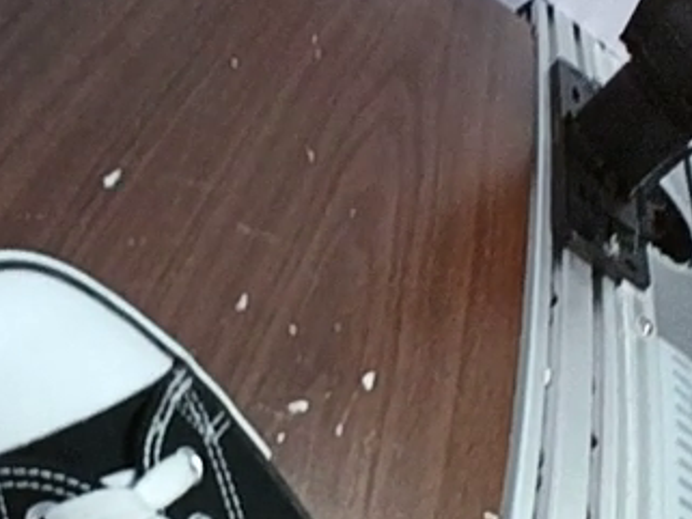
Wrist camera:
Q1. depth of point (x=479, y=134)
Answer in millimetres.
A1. Approximately 398 mm

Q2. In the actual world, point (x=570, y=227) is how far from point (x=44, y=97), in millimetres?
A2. Approximately 265 mm

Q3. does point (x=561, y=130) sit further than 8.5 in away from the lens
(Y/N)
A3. Y

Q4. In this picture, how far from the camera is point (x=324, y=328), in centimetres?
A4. Approximately 26.1 cm

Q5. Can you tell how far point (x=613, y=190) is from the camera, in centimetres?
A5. Approximately 41.4 cm

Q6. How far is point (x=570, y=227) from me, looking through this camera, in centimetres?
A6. Approximately 37.3 cm

